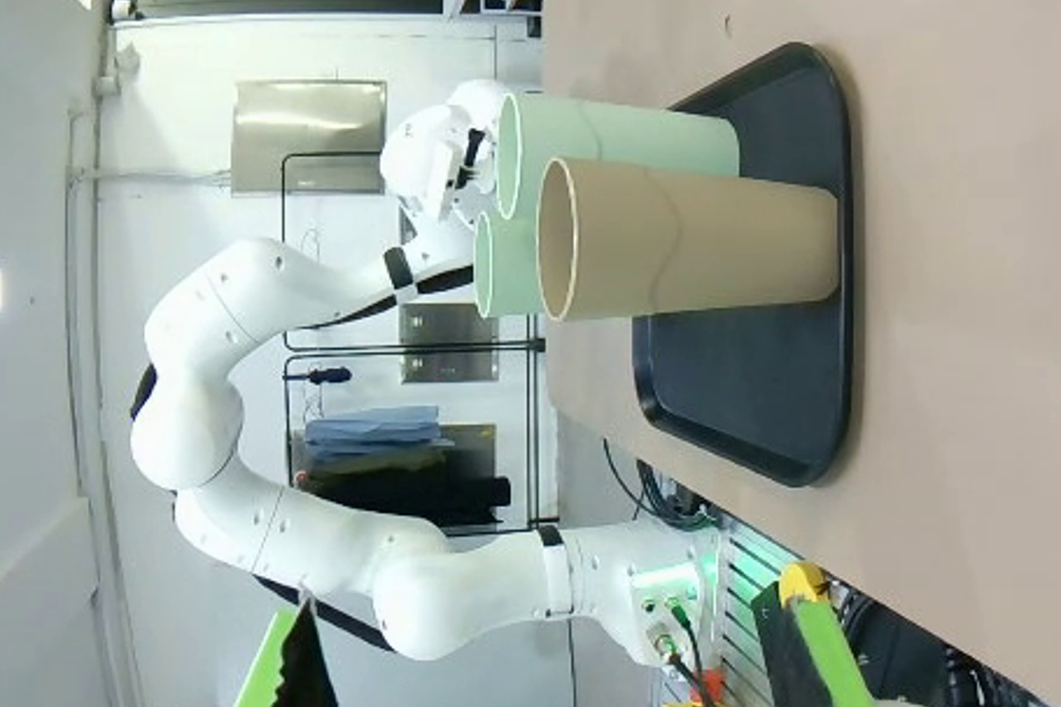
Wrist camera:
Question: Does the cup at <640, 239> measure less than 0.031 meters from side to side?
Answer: nope

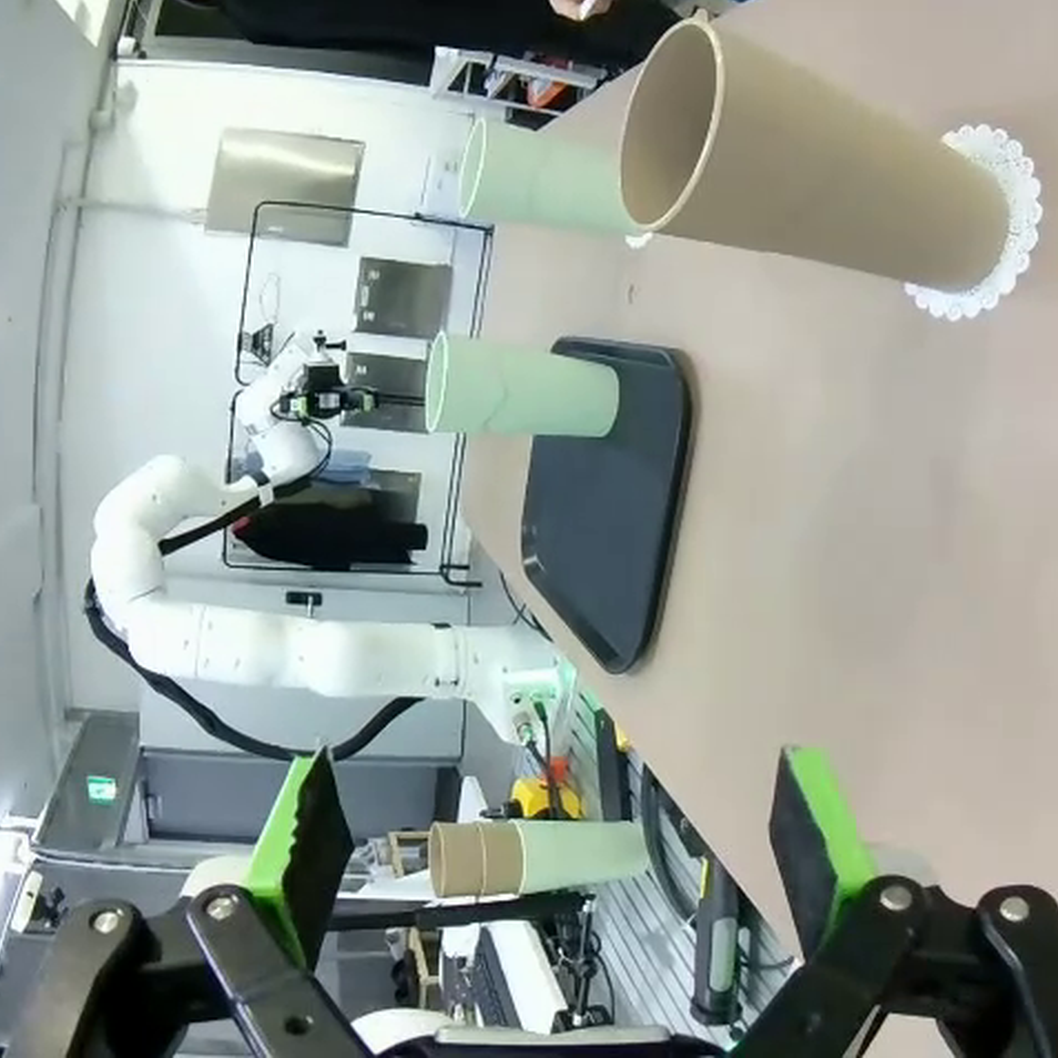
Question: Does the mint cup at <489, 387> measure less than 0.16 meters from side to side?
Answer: yep

